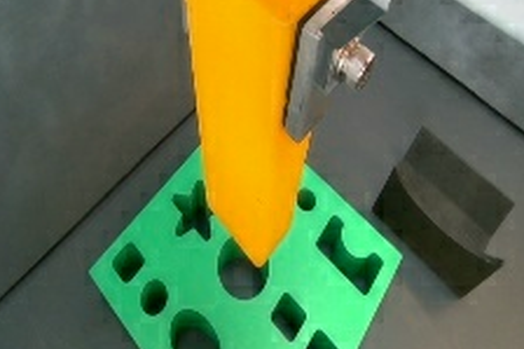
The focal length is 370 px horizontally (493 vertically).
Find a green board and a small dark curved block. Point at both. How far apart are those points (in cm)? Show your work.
Green board: pixel (338, 324), depth ~ 34.9 cm
Small dark curved block: pixel (443, 207), depth ~ 45.9 cm
Difference in the image plane ~ 18.0 cm
Depth difference = 45.9 - 34.9 = 11.0 cm
Distance = sqrt(difference in the image plane**2 + depth difference**2) = sqrt(18.0**2 + 11.0**2) = 21.1 cm
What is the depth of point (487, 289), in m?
0.42
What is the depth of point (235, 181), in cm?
19.8
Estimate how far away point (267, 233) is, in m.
0.21
